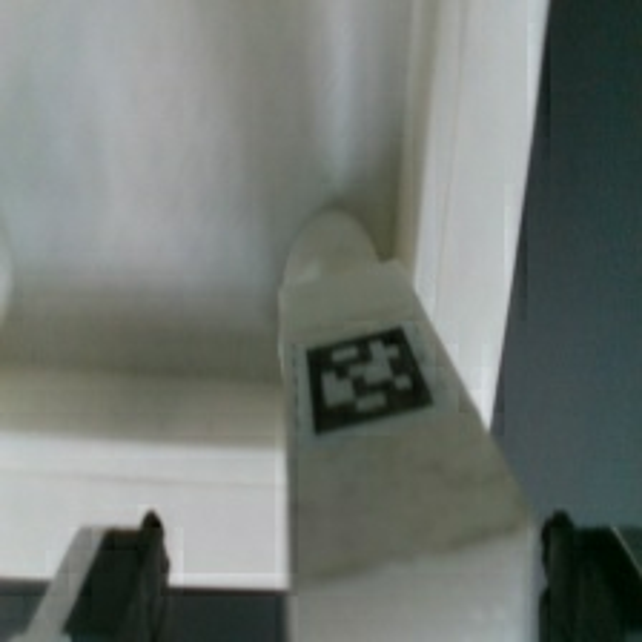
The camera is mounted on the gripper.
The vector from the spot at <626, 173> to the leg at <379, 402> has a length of 12.5 cm.
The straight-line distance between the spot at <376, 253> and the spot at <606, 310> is 8.8 cm.
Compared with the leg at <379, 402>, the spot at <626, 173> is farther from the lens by 7.5 cm.
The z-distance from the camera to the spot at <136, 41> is 13.2 cm.
